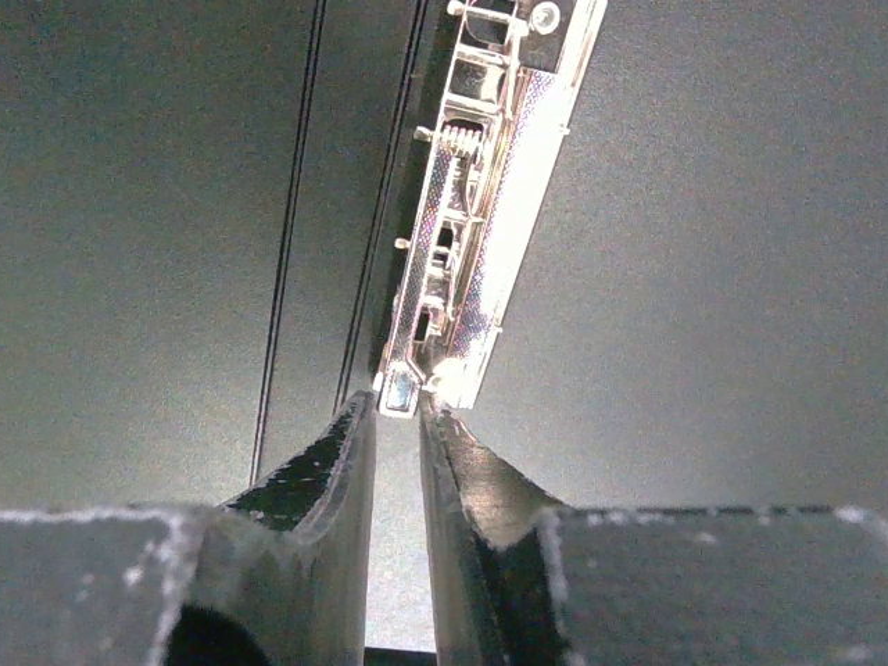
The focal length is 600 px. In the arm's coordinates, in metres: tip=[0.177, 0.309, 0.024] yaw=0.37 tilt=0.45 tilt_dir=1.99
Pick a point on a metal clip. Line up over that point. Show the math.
Metal clip: pixel (522, 45)
Where the gripper would land: (398, 385)
Gap right in the picture ≈ 0.026 m
Gap up in the picture ≈ 0.081 m
Picture right, in the arm's axes = (cos(yaw), sin(yaw)) = (cos(0.37), sin(0.37)) = (0.932, 0.362)
Picture up, in the arm's axes = (-sin(yaw), cos(yaw)) = (-0.362, 0.932)
Move = gap right · picture right + gap up · picture up = 0.026 · (0.932, 0.362) + 0.081 · (-0.362, 0.932) = (-0.005, 0.085) m
Target = tip + move = (0.177, 0.309) + (-0.005, 0.085) = (0.172, 0.394) m
Distance to move = √((-0.005)² + 0.085²) = 0.085 m
Lined up before the move (within 0.02 m)? 0.085 ≥ 0.02, so no
